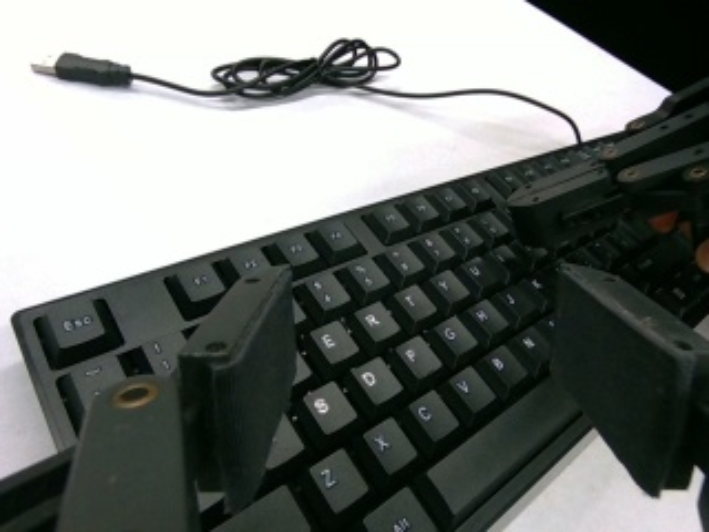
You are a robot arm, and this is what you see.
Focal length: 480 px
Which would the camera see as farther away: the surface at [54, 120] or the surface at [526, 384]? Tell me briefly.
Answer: The surface at [54, 120] is further away.
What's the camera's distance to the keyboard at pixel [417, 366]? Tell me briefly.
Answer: Around 16.5 centimeters.
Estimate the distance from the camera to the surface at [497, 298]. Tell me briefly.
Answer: 19.7 centimeters from the camera.
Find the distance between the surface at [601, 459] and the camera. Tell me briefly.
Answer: Approximately 17.9 centimeters.
